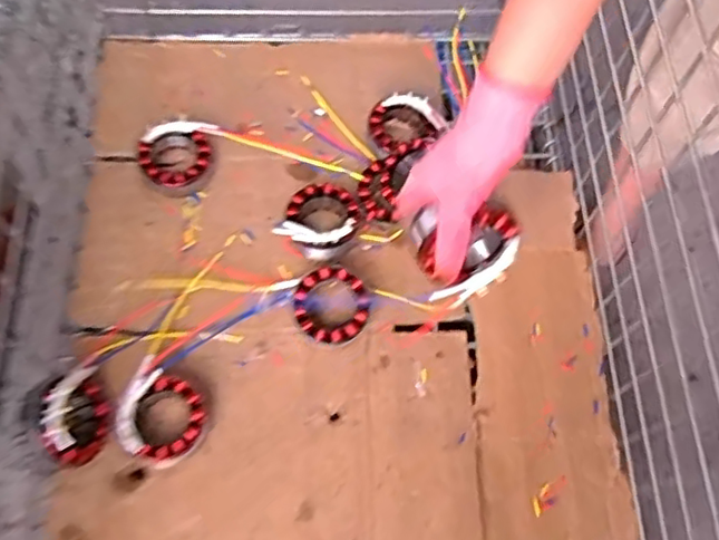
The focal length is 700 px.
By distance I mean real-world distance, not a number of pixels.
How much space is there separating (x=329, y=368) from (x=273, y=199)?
0.708 feet

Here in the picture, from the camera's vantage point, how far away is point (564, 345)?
774 millimetres

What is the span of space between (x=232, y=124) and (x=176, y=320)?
0.263 meters

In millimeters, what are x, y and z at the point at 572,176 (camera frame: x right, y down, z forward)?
(260, -114, 845)

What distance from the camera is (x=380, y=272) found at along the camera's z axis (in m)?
0.799

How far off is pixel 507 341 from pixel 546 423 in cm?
9.7

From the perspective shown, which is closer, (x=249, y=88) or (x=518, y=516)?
(x=518, y=516)

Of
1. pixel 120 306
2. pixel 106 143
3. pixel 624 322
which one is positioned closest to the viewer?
pixel 624 322

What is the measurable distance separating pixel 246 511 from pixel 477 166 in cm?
43.1

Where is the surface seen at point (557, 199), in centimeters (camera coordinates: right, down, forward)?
(24.1, -8.6, 84.3)

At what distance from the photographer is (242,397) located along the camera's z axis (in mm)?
746

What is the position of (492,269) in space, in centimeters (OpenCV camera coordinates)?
(11.0, 0.0, 57.5)

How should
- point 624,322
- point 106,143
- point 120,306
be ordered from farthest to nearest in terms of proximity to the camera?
point 106,143
point 120,306
point 624,322

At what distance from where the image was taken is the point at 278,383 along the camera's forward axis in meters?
0.754

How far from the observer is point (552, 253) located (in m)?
0.816

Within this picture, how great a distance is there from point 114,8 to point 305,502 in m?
0.630

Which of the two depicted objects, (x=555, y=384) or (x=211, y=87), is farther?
(x=211, y=87)

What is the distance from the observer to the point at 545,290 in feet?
2.619

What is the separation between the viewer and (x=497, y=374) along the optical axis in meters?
0.756

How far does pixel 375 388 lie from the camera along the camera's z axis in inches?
29.58

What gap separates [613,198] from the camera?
735mm

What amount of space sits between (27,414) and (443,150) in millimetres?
456

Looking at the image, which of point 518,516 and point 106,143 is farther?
point 106,143
